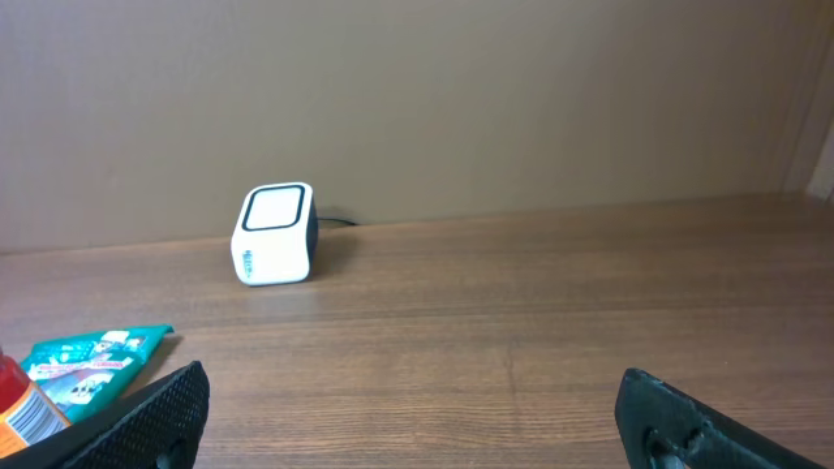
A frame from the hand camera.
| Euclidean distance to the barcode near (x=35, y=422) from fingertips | 23.0 centimetres |
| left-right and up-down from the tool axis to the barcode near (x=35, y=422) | left 19.0 centimetres / down 10.3 centimetres |
